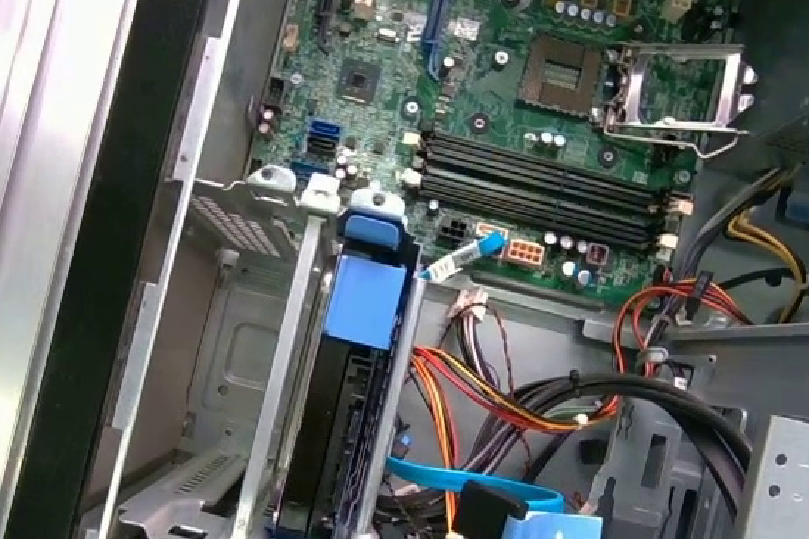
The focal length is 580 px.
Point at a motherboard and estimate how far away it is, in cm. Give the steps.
Pixel: (456, 99)
Edges: (273, 72), (693, 150)
Apparent span = sqrt((693 - 273)**2 + (150 - 72)**2) = 427 px
Physical span ~ 23.8 cm
Depth = focal length * physical span / apparent span = 580 * 23.8 / 427 = 32.3 cm
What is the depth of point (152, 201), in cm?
16.8
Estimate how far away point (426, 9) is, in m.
0.33
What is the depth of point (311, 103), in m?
0.32
